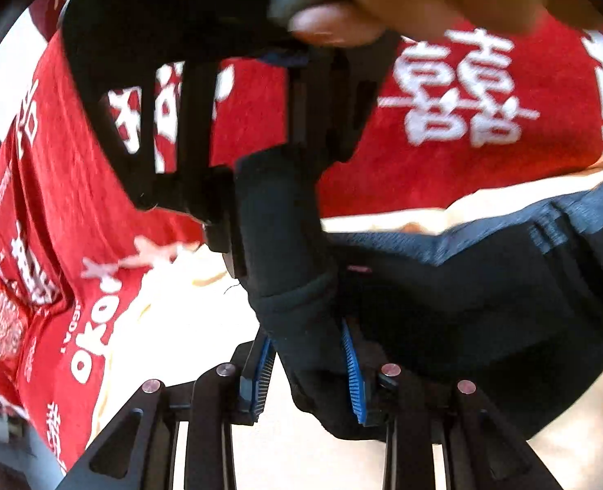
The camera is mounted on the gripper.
Out of the spot at pixel x=159, y=261 and the spot at pixel x=434, y=103, which one is the farther away?
spot at pixel x=159, y=261
Could you estimate how far the spot at pixel x=177, y=298 is from the camera, in cm?
32.5
Tell which is farther away: the spot at pixel x=451, y=399 or the spot at pixel x=478, y=216.
spot at pixel x=478, y=216
Give me the range from the camera to the spot at pixel x=293, y=418. I need it in cm.
18.3
I want to know how far the spot at pixel x=110, y=299 is from the camera. I need it in cm.
39.4
